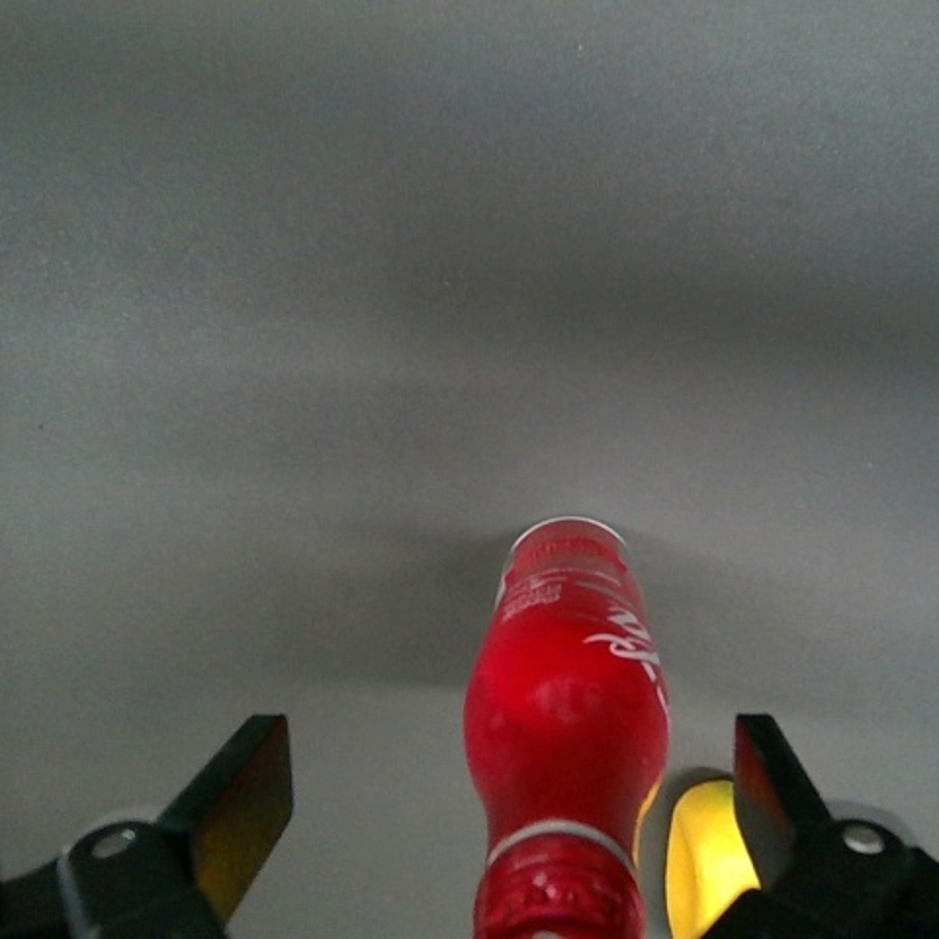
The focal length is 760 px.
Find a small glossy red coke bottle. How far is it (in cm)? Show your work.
Pixel: (566, 705)
Edge pixels: (464, 728), (668, 728)
Span in the image = 668 - 464 = 204 px
Actual span ≈ 4.4 cm
Distance = focal length × actual span / span in the image = 760 × 4.4 / 204 = 16.4 cm
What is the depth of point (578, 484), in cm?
28.6
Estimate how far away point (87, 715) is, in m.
0.308
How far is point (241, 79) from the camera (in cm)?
26.4
